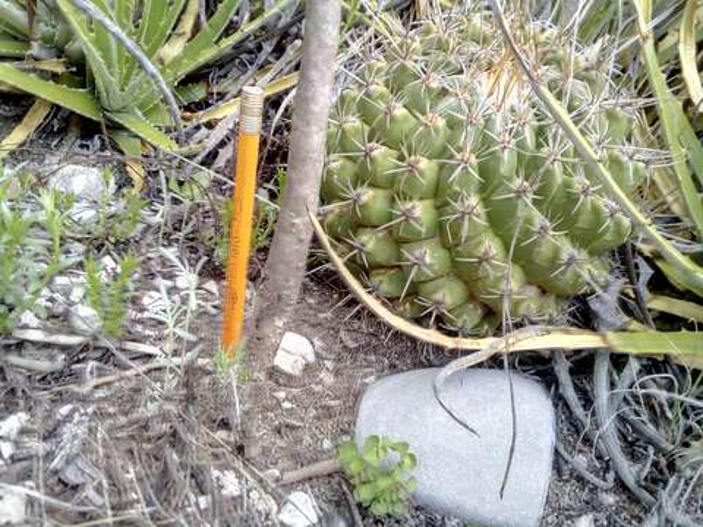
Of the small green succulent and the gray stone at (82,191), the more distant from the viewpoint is the gray stone.
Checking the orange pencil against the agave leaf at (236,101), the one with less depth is the orange pencil.
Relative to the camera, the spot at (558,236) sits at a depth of 0.600 m.
